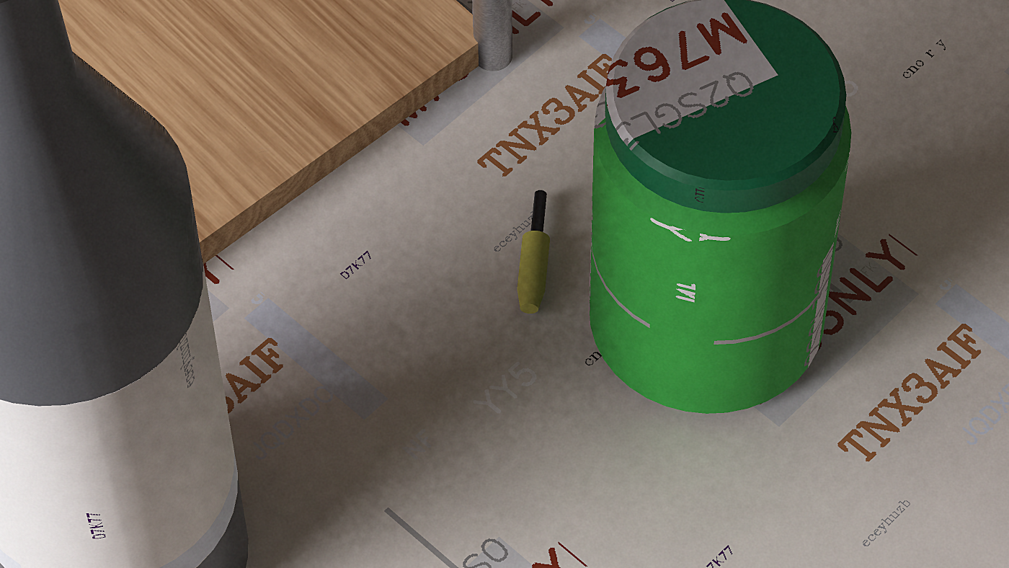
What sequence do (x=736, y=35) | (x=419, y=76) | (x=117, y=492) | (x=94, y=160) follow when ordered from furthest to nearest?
(x=419, y=76)
(x=736, y=35)
(x=117, y=492)
(x=94, y=160)

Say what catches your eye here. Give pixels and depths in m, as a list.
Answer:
- jar [716, 203]: 0.857 m

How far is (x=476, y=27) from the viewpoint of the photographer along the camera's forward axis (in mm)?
1012

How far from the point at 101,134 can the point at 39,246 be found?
0.101 feet

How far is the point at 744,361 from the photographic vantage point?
3.029 feet

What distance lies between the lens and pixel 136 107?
2.515 feet

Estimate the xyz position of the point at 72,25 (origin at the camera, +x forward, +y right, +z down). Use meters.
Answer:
(1.023, -0.143, -0.086)

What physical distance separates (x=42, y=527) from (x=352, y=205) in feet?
0.650

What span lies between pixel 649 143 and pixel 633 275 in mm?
56

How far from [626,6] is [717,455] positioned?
0.176 metres

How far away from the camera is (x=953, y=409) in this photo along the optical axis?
0.954 meters

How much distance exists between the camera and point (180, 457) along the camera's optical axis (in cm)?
83.1

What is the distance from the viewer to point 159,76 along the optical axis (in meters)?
1.011

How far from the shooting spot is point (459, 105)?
40.12 inches

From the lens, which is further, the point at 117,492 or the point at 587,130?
the point at 587,130

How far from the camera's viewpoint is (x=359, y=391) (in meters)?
0.959

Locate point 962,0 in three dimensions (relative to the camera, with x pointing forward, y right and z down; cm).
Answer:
(104.1, 15.5, -9.6)

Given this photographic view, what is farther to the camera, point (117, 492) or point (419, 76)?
point (419, 76)
